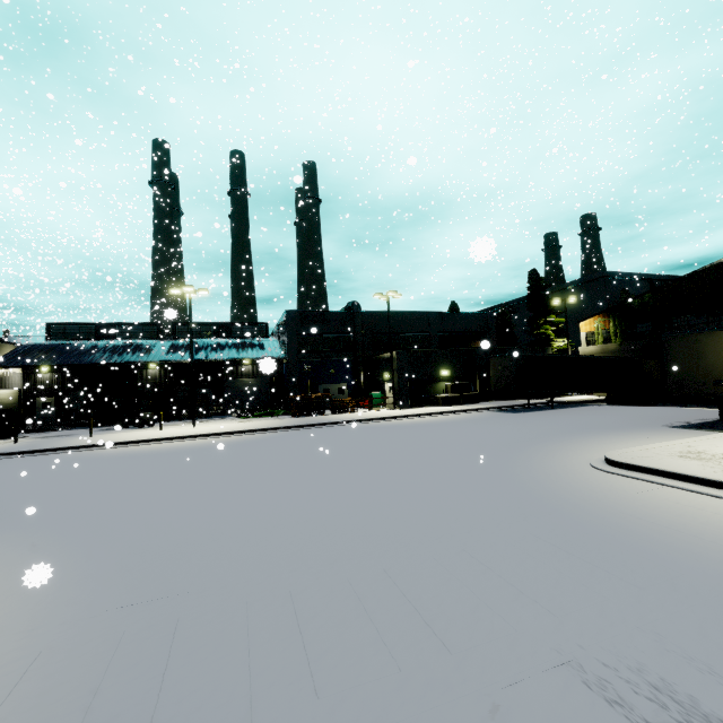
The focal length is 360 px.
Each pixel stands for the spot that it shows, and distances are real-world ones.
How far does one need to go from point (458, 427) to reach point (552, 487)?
36.3 ft

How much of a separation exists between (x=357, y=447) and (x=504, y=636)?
11.8 metres

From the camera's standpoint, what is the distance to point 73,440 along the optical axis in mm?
22141

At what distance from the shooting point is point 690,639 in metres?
3.74

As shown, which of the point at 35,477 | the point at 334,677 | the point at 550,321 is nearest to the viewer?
the point at 334,677

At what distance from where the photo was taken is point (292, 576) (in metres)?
5.42

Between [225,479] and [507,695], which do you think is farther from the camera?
[225,479]

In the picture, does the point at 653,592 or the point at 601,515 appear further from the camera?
the point at 601,515

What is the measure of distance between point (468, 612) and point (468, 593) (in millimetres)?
395

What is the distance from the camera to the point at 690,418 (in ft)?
60.4

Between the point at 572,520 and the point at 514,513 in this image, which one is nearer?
the point at 572,520

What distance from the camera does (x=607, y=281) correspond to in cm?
5047

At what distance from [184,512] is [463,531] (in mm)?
6410

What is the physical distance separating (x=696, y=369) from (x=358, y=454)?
14635 millimetres

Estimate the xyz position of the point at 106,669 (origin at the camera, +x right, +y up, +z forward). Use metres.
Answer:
(-2.67, -3.23, 3.79)

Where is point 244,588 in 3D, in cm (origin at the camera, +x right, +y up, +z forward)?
(-167, -324, 518)

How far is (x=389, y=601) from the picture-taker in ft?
15.3

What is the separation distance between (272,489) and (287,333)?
26.9 m

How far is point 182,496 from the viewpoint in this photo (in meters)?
9.89

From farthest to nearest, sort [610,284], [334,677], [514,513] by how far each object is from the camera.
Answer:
[610,284], [514,513], [334,677]

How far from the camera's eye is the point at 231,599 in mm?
4918

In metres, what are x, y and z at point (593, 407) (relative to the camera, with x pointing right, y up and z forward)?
(16.82, -3.31, 26.19)

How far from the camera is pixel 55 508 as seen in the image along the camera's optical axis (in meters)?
9.43
